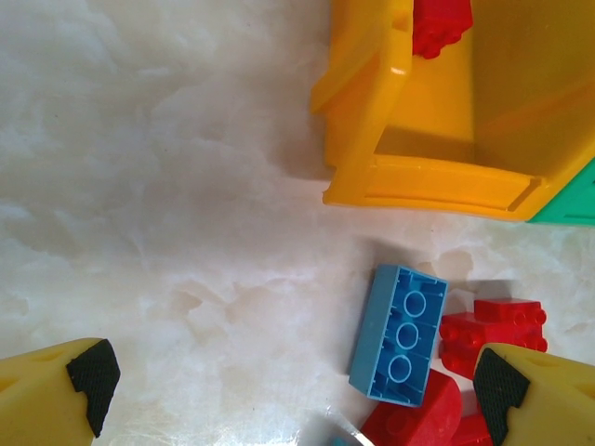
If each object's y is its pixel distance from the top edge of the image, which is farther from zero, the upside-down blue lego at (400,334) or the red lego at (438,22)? the upside-down blue lego
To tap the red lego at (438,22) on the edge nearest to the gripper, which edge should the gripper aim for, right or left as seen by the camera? left
